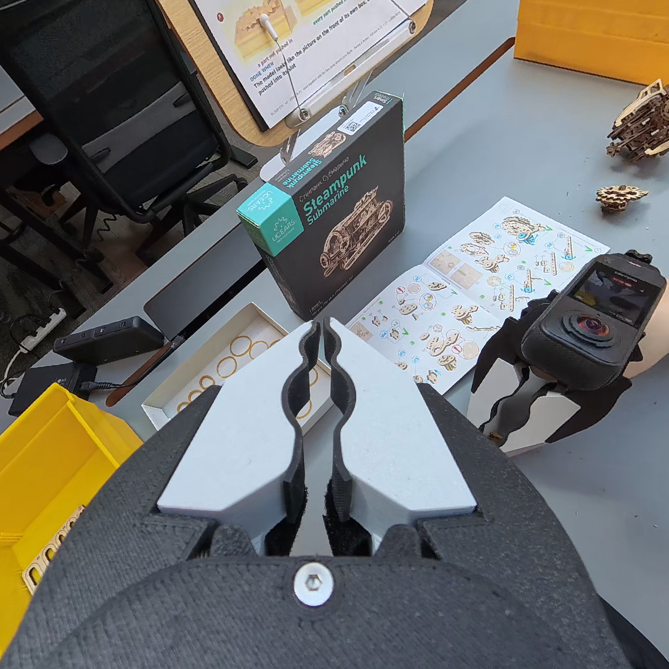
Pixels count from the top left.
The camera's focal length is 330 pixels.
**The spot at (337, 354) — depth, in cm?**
10.9 cm

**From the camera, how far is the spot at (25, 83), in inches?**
34.1 in

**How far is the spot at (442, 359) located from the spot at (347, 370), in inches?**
11.4 in

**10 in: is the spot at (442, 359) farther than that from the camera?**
Yes

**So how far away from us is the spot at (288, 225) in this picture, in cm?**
31.3 cm

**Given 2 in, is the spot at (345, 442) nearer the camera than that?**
No

